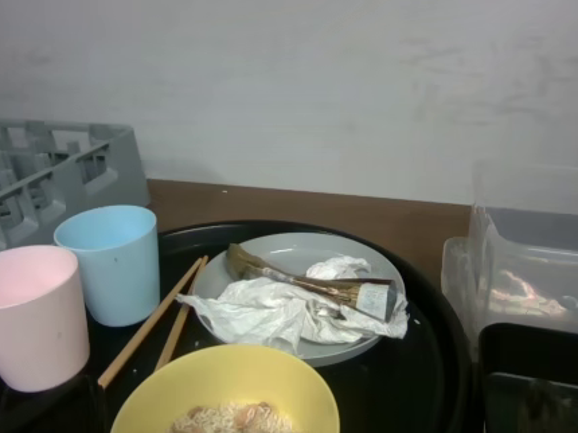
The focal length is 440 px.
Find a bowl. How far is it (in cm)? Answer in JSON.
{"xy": [249, 374], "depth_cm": 28.9}
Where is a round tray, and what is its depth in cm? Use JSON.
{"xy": [401, 386], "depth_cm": 31.3}
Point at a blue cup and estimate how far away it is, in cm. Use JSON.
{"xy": [108, 234], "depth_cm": 37.6}
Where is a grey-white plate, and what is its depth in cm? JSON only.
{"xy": [293, 252], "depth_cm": 46.8}
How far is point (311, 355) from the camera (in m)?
0.333
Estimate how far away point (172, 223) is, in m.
0.544
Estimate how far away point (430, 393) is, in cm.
30.8
